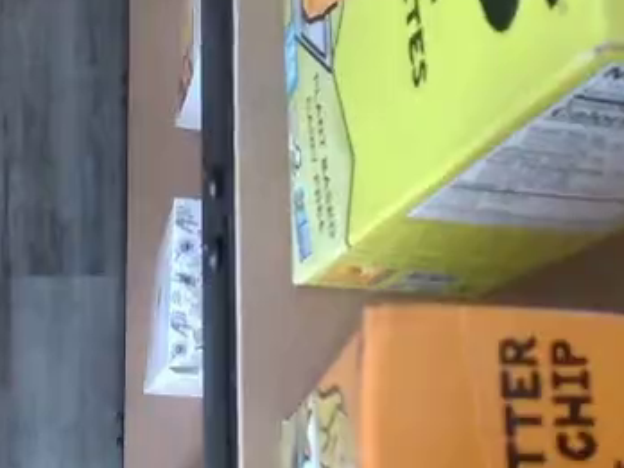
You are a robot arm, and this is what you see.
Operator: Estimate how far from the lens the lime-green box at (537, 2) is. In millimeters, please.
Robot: 150 millimeters
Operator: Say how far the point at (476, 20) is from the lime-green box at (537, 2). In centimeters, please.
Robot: 1.9 centimeters
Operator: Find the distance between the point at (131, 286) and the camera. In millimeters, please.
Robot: 921 millimeters
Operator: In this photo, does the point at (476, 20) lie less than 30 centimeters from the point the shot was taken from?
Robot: Yes
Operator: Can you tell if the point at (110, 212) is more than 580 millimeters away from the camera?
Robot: Yes
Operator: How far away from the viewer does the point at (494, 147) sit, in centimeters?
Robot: 16.8 centimeters
